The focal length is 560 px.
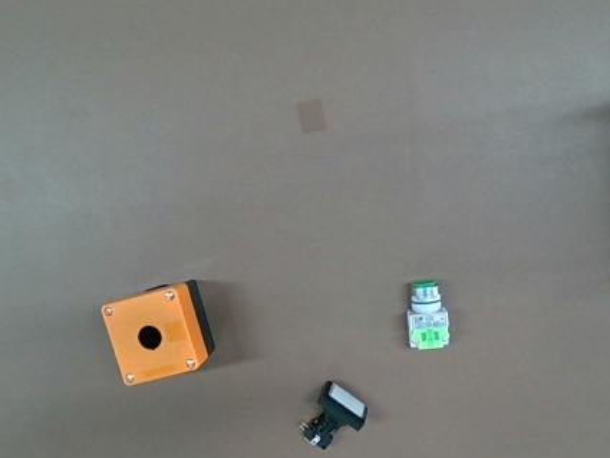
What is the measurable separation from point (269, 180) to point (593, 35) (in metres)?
0.335

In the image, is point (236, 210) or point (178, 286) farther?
point (236, 210)

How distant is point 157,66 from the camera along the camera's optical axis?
0.553m

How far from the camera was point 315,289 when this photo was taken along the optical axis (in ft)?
1.808

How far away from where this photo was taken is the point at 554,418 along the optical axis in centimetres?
53.7

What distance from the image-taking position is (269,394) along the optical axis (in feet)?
1.842

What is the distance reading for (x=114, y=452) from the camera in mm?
579

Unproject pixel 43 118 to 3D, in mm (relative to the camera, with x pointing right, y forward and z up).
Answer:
(-251, 566, 105)

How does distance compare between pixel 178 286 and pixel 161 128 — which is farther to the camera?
pixel 161 128

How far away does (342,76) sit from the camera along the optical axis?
0.538m

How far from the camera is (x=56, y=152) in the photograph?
566 mm

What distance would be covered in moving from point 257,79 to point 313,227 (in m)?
0.149

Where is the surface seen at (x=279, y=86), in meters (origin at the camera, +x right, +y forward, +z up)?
(-0.023, 0.544, 0.134)

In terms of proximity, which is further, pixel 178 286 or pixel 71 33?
pixel 71 33

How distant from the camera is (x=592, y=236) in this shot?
0.525 m

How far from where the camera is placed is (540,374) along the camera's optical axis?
536mm

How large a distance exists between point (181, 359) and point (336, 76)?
29.9 cm

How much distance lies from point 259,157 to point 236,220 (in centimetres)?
6.5

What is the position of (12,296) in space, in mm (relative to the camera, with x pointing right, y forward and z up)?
(-295, 579, -69)

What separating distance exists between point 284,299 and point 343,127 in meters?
0.177

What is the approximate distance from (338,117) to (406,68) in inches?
3.11
